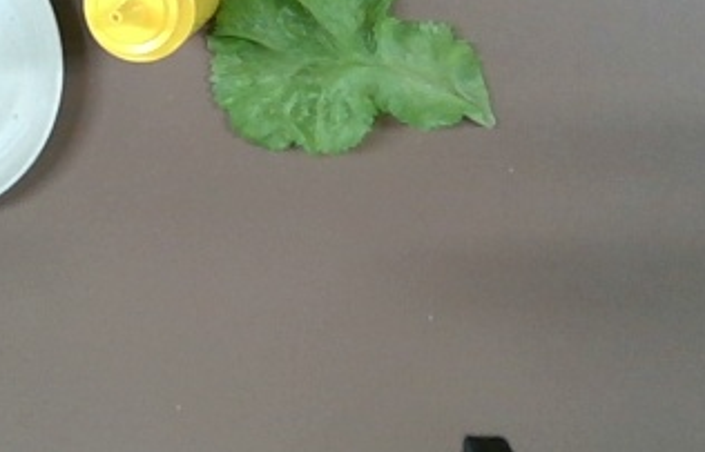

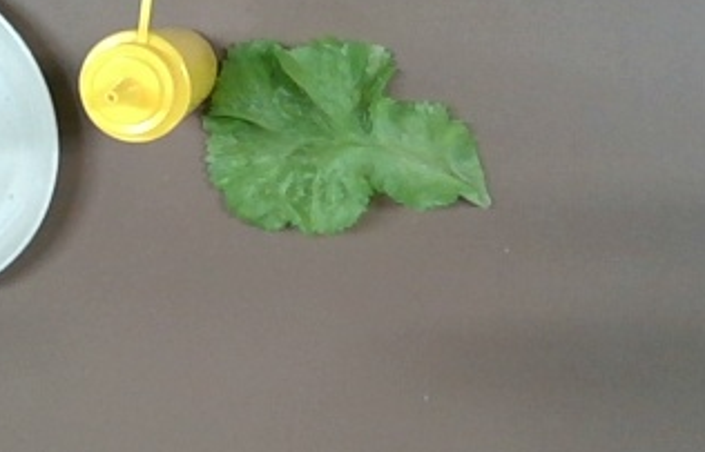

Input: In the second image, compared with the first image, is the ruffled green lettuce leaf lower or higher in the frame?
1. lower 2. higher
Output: 1. lower
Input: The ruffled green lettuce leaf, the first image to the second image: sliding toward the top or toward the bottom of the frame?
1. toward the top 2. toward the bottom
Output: 2. toward the bottom
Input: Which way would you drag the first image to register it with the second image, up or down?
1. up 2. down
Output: 2. down
